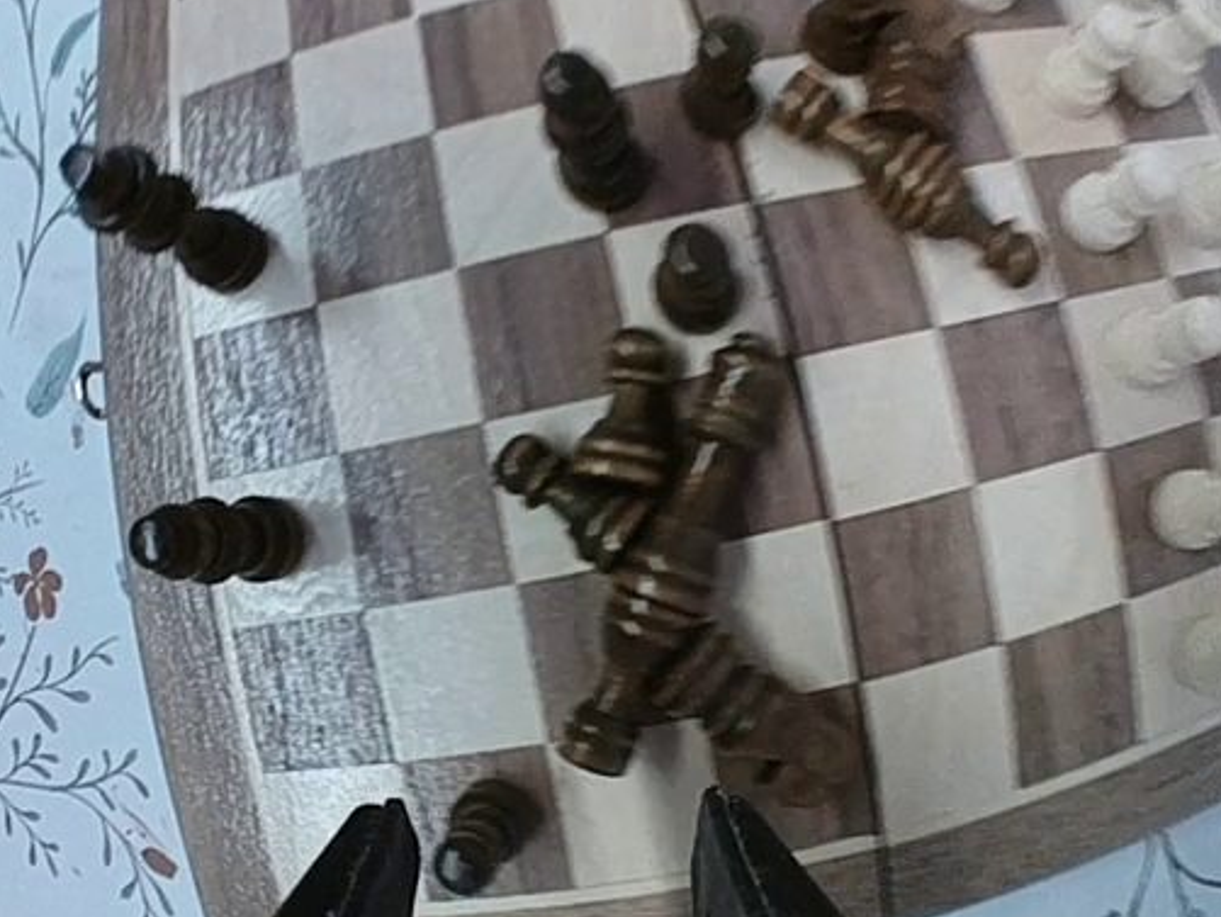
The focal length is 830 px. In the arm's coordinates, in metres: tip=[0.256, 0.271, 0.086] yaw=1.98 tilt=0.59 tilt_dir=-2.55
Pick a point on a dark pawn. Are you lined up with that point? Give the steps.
Dark pawn: pixel (494, 818)
Where the gripper would land: (576, 759)
Gap right in the image ≈ -0.015 m
Gap up in the image ≈ -0.013 m
Image right, in the arm's axes = (cos(yaw), sin(yaw)) = (cos(1.98), sin(1.98)) = (-0.398, 0.917)
Image up, in the arm's axes = (-sin(yaw), cos(yaw)) = (-0.917, -0.398)
Move = gap right × image right + gap up × image up = -0.015 × (-0.398, 0.917) + (-0.013) × (-0.917, -0.398) = (0.018, -0.009) m
Target = tip + move = (0.256, 0.271) + (0.018, -0.009) = (0.274, 0.262) m
Length of the move = √(0.018² + (-0.009)²) = 0.02012 m
Lined up (within 0.02 m)? 0.02012 ≥ 0.02, so no
